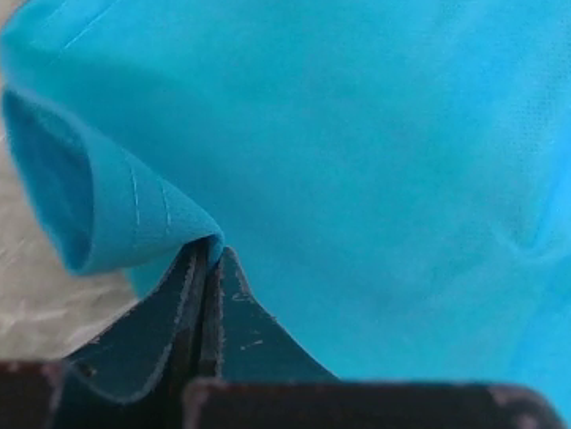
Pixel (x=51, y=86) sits 16.8cm from the camera.
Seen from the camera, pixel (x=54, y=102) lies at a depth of 17.0cm.
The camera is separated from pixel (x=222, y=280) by 11.6cm.
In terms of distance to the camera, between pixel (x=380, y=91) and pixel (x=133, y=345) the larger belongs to pixel (x=380, y=91).
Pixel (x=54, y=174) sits 17.4cm from the camera.
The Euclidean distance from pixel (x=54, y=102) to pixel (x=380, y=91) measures 10.2cm.
